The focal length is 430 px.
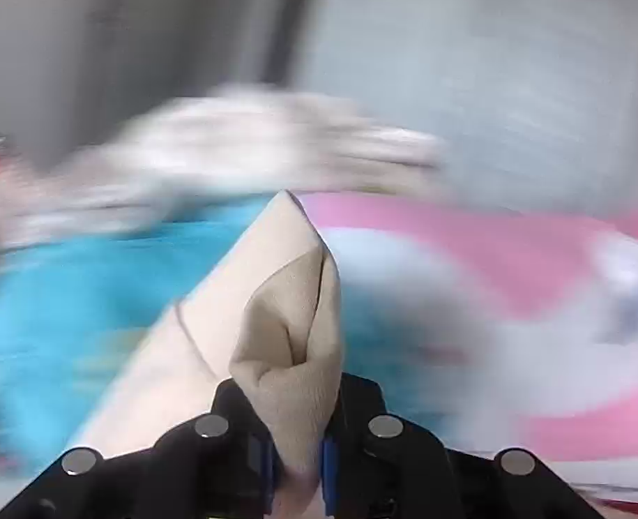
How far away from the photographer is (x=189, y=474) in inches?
2.55

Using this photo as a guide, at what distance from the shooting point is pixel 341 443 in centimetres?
7.9

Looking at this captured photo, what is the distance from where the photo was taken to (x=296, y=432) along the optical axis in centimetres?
8.2

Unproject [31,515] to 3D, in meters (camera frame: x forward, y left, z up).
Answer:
(0.050, 0.047, -0.044)

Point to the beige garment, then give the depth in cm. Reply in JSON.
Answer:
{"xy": [289, 325], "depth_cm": 11.0}

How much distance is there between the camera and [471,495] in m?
0.068

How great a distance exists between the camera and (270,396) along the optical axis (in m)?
0.084

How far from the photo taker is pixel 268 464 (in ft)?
0.243

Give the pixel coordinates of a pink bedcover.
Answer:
[609,325]

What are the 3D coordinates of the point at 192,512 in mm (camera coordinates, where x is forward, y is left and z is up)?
(57, 19, -40)

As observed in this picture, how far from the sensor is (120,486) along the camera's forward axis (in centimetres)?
6.5

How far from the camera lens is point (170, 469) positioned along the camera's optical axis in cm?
6.5
